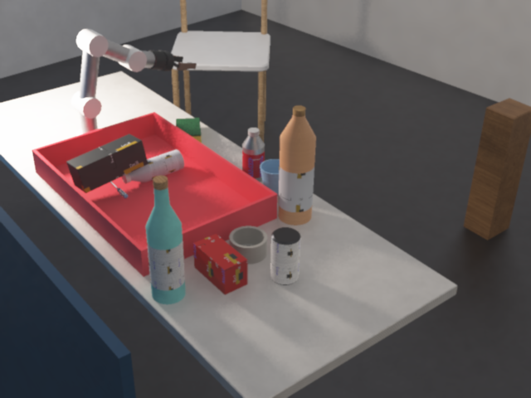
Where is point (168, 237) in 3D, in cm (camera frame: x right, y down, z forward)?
(-20.3, 8.0, 153.6)

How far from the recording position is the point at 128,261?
5.766 feet

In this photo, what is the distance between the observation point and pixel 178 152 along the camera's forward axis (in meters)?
2.090

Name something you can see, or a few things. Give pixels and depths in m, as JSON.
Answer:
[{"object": "bottle", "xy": [157, 167], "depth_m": 2.044}]

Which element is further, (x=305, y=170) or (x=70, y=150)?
(x=70, y=150)

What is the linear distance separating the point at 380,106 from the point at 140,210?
88.65 inches

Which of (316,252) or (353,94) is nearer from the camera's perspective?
(316,252)

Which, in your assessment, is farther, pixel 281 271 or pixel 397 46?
pixel 397 46

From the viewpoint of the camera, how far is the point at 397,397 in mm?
2213

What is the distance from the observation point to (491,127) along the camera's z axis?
270.2 cm

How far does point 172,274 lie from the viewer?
5.220ft

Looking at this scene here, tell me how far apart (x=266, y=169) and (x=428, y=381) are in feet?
2.781

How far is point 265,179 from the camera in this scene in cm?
199.0

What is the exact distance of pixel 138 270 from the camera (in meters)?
1.726

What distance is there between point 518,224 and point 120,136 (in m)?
1.686

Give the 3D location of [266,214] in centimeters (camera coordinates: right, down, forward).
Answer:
(0.3, 3.9, 189.1)

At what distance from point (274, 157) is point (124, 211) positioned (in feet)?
5.171

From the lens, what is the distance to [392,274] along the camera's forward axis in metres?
1.734
